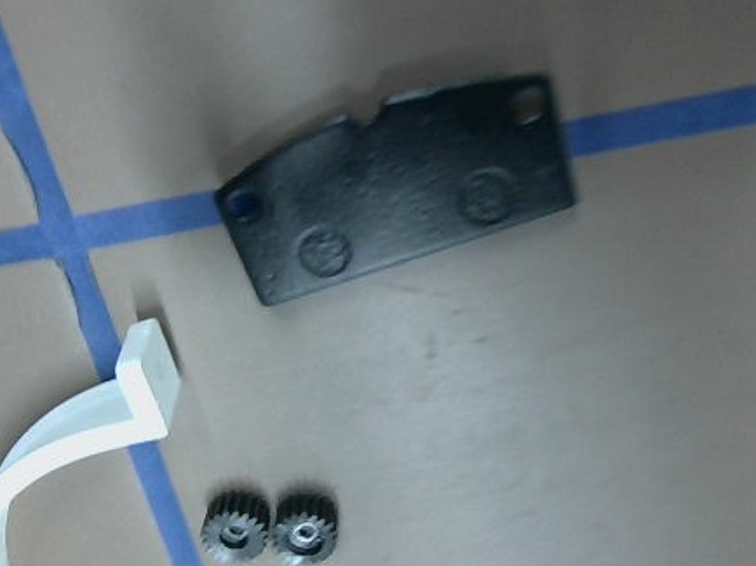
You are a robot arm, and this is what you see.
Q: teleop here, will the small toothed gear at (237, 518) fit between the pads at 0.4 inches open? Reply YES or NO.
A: NO
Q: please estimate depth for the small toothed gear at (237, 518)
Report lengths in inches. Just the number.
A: 10.0
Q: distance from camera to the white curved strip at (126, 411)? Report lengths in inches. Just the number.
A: 9.0
